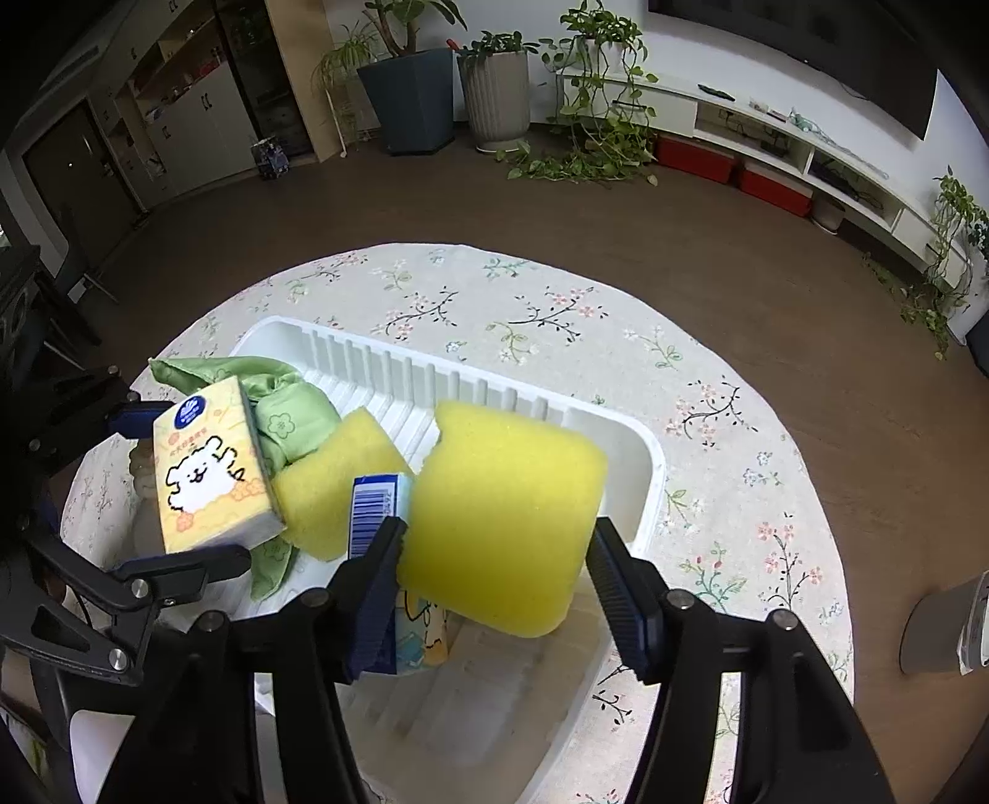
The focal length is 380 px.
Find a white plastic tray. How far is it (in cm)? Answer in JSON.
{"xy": [475, 730], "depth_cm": 13.2}
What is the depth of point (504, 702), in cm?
13.8
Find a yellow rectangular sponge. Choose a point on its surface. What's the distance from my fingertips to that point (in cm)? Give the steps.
Where the fingertips would meet: at (498, 534), depth ~ 12.9 cm
Yellow rectangular sponge: at (506, 495), depth ~ 10.7 cm
Ahead = object depth - fingertip depth = 10.7 - 12.9 = -2.2 cm
Right of the fingertips ~ 0.2 cm
Down from the fingertips ~ -1.8 cm
Total distance = sqrt(ahead**2 + right**2 + down**2) = sqrt((-2.2)**2 + 0.2**2 + (-1.8)**2) = 2.8 cm
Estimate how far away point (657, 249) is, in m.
0.956
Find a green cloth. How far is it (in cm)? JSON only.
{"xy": [297, 417], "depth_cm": 17.3}
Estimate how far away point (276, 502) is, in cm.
13.0
